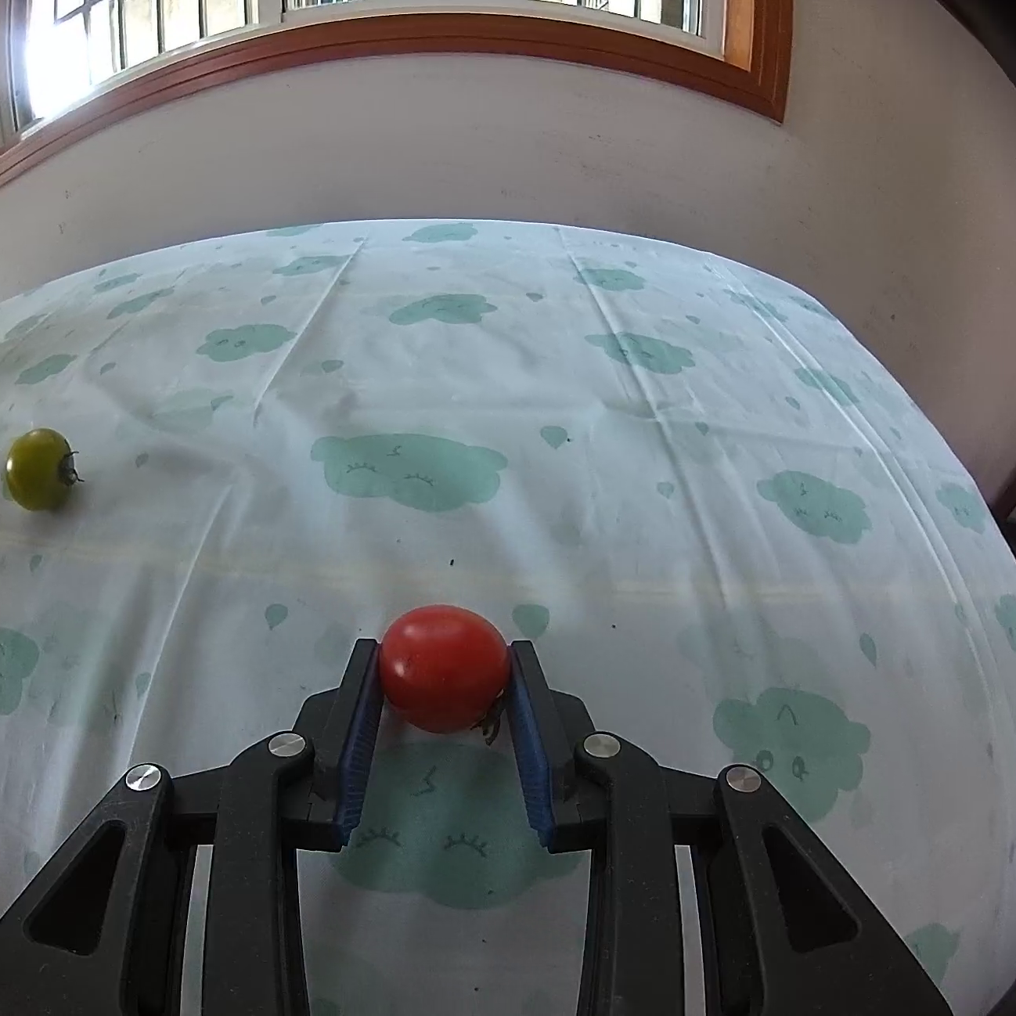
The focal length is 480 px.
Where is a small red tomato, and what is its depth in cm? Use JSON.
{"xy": [441, 657], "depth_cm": 10.2}
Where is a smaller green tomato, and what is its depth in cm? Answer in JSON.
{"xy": [41, 473], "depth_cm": 15.1}
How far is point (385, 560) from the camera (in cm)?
15.1
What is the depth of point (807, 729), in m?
0.109
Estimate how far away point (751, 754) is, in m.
0.107
